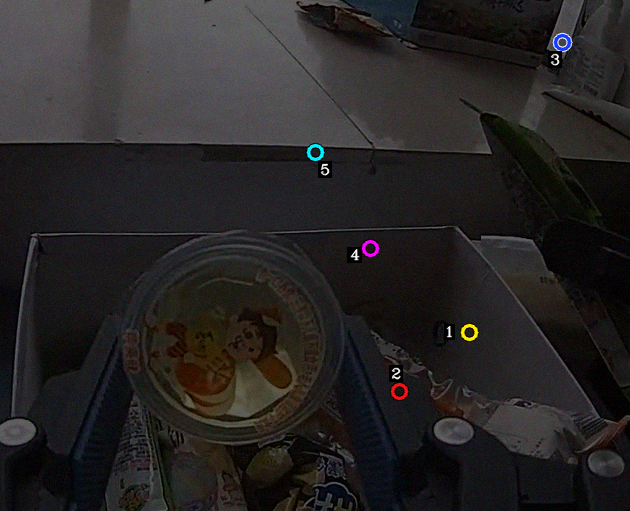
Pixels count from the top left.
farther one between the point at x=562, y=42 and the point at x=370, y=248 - The point at x=562, y=42.
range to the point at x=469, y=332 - 37.2 cm.
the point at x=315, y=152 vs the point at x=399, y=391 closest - The point at x=399, y=391.
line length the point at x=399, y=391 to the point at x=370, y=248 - 26.4 cm.
